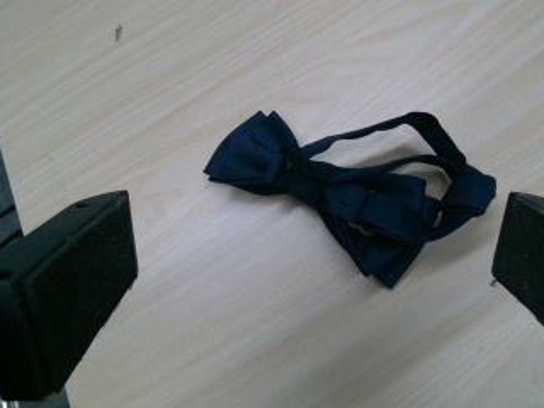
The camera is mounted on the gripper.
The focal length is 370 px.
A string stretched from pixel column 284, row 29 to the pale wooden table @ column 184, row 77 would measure seven centimetres.
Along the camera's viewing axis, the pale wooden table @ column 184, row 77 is twenty-four centimetres out.
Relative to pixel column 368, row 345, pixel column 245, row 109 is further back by six centimetres.
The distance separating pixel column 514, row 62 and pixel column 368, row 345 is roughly seventeen centimetres.
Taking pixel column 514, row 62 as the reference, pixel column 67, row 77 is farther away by eight centimetres.
